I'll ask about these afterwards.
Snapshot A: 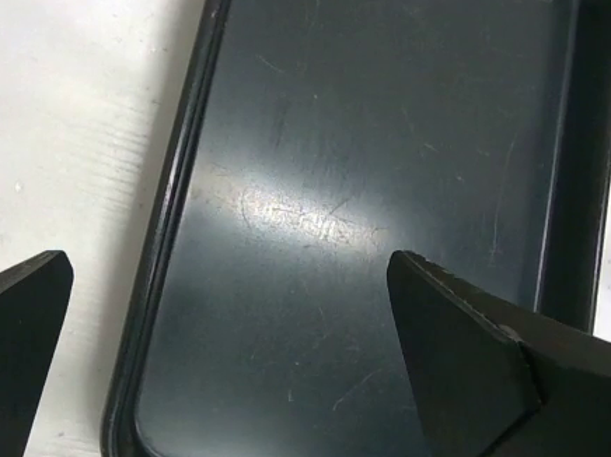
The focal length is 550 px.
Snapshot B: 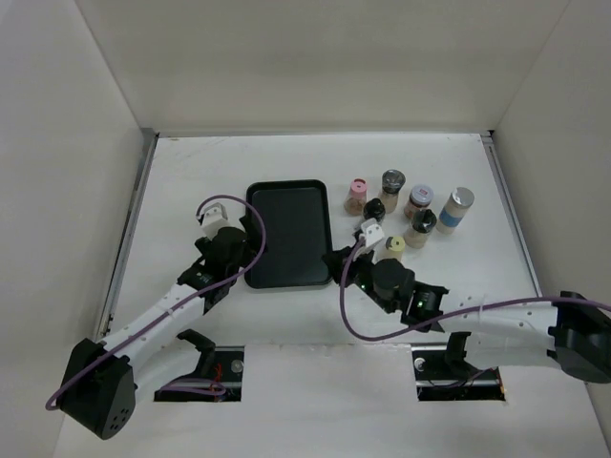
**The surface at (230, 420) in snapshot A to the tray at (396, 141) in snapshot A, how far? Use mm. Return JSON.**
{"result_mm": 157}

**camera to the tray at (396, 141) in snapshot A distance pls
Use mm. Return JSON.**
{"result_mm": 284}

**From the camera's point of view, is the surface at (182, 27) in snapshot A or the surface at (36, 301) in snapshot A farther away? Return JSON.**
{"result": "surface at (182, 27) in snapshot A"}

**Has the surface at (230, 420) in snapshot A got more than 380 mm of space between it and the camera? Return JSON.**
{"result": false}

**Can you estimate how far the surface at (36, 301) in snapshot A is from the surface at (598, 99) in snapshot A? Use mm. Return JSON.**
{"result_mm": 321}

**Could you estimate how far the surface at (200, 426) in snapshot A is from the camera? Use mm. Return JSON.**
{"result_mm": 233}

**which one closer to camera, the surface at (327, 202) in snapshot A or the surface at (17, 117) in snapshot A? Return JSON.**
{"result": "surface at (17, 117) in snapshot A"}

